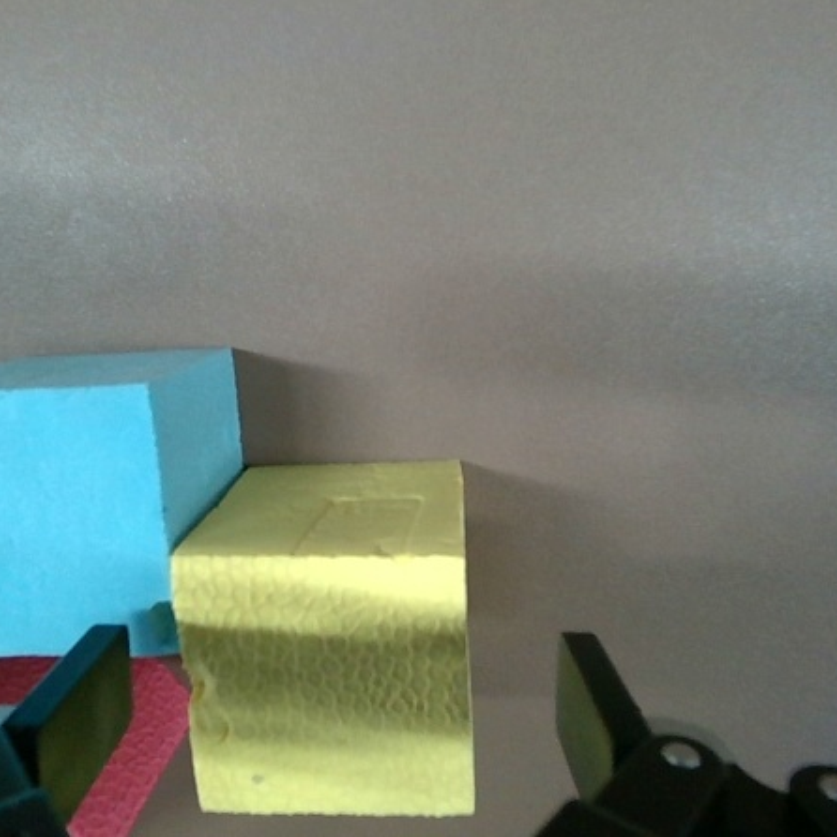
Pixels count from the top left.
To have a horizontal scan of the image reach the light blue foam cube at pixel 49,488 before the yellow foam cube at pixel 331,640, should it begin at the left or right edge?
Answer:
left
To touch the light blue foam cube at pixel 49,488 and then the yellow foam cube at pixel 331,640, should the gripper travel to the right or left?
Answer:
right
